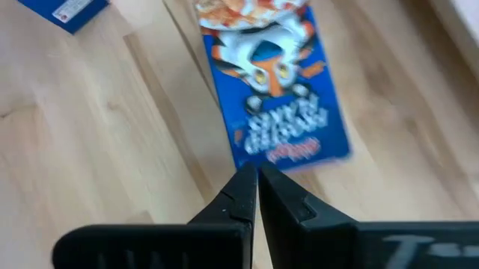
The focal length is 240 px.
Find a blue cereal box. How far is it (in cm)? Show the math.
Pixel: (275, 87)
Opposite edges: (217, 92), (327, 64)
Span in pixels = √((327 - 217)² + (92 - 64)²) = 114 px
Real span ≈ 7.0 cm
Depth = focal length × real span / span in pixels = 240 × 7.0 / 114 = 14.7 cm
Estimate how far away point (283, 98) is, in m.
0.150
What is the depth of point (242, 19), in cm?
15.2
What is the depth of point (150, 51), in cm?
19.7
